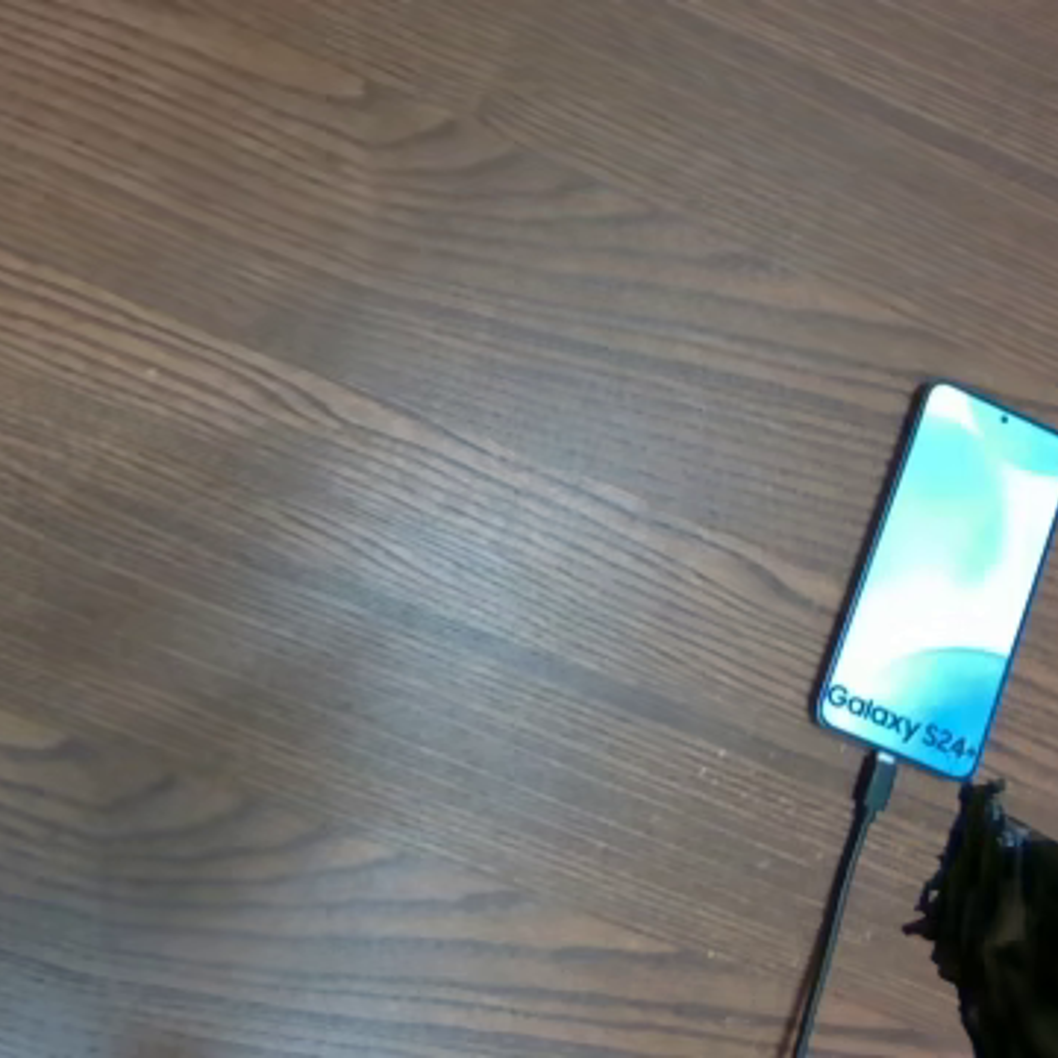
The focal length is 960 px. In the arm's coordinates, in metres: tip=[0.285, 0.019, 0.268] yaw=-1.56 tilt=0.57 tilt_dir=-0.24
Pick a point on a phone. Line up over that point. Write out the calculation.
Phone: pixel (912, 680)
Going straight down, the gripper lands at: (306, 683)
Offset right in the image ~ 0.249 m
Offset up in the image ~ 0.002 m
Image right, in the arm's axes = (cos(yaw), sin(yaw)) = (cos(-1.56), sin(-1.56)) = (0.011, -1.000)
Image up, in the arm's axes = (-sin(yaw), cos(yaw)) = (1.000, 0.011)
Move = offset right * image right + offset up * image up = 0.249 * (0.011, -1.000) + 0.002 * (1.000, 0.011) = (0.005, -0.249) m
New position = tip + move = (0.285, 0.019) + (0.005, -0.249) = (0.290, -0.230) m
Length of the move = sqrt(0.005**2 + (-0.249)**2) = 0.249 m
Lined up to begin with (within 0.02 m)? 0.249 >= 0.02, so no
